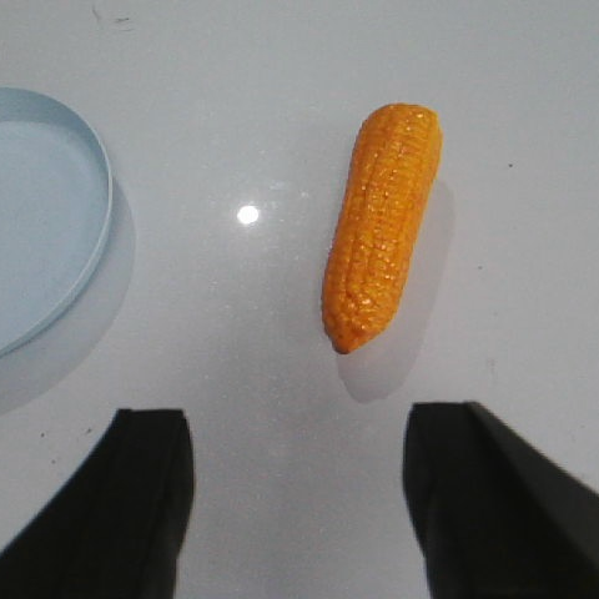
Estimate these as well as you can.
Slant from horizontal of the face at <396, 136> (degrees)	2
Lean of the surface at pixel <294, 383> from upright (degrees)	90
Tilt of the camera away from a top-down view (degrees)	24
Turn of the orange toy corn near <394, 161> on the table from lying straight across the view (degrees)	72
